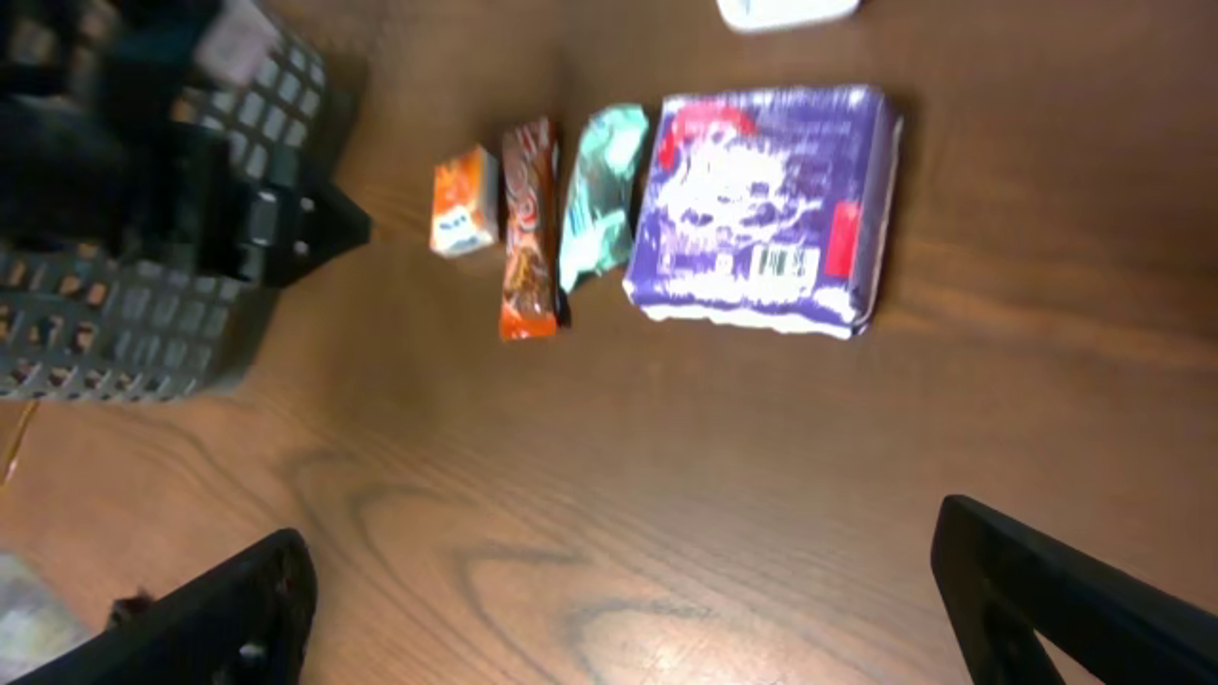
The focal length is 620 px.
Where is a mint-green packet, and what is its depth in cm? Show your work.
Location: (598, 240)
Endpoints: (591, 272), (615, 106)
Span in pixels = √((615 - 591)² + (272 - 106)²) = 168 px
Actual span ≈ 10.9 cm
Depth = focal length × actual span / span in pixels = 620 × 10.9 / 168 = 40.2 cm
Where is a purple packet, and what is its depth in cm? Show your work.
Location: (764, 219)
Endpoints: (646, 190), (888, 216)
Span in pixels = √((888 - 646)² + (216 - 190)²) = 243 px
Actual span ≈ 12.9 cm
Depth = focal length × actual span / span in pixels = 620 × 12.9 / 243 = 32.9 cm
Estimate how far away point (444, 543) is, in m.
0.433
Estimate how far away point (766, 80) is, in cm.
40.2
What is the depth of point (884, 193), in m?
0.316
